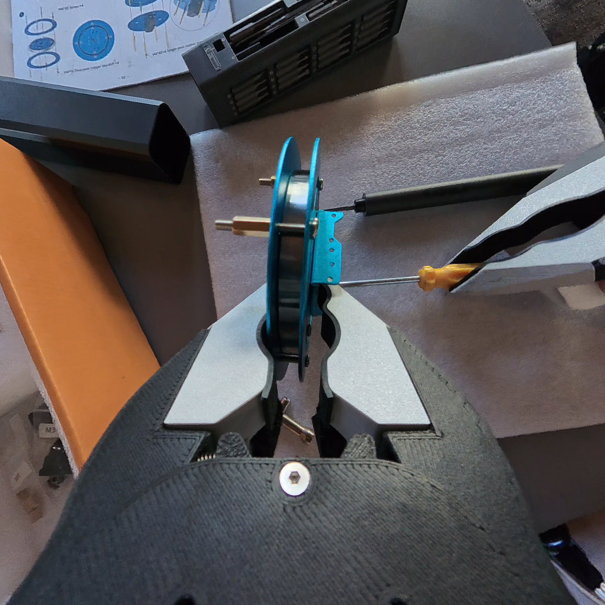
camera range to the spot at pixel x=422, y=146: 20 cm
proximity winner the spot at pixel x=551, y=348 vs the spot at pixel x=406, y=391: the spot at pixel x=406, y=391
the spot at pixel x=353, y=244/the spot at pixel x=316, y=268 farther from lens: the spot at pixel x=353, y=244
